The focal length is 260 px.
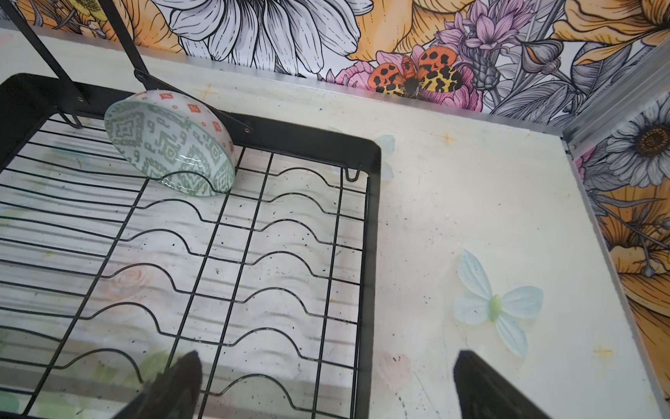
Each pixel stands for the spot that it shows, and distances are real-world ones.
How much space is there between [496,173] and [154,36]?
58.5 cm

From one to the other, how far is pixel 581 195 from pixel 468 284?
0.252 m

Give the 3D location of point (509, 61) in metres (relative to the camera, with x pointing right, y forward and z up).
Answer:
(0.264, 0.404, 0.209)

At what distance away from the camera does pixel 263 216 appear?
0.291m

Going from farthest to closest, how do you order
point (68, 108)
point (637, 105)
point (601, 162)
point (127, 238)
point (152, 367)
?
point (601, 162), point (637, 105), point (68, 108), point (127, 238), point (152, 367)

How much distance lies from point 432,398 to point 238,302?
20.8cm

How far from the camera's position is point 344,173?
1.081 ft

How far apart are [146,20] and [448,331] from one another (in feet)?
1.961

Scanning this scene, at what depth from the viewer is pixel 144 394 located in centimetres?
7.0

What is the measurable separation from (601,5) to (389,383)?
0.494 m

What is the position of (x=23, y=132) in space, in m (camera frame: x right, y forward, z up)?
(-0.350, 0.286, 0.082)

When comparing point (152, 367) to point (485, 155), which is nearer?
point (152, 367)

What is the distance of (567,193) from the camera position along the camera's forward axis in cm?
39.0

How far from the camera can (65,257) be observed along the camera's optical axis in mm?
255

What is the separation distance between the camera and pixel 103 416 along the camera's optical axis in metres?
0.205

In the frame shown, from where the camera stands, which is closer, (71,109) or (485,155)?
(71,109)

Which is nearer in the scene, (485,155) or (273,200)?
(273,200)

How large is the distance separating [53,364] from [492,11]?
604 millimetres

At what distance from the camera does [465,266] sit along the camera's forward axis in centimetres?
31.4

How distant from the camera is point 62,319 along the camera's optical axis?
0.230 meters

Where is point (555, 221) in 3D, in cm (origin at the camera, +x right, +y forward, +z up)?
(30.6, 36.4, -1.6)

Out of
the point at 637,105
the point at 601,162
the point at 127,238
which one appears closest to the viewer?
the point at 127,238

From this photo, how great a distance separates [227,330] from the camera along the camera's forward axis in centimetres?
24.2
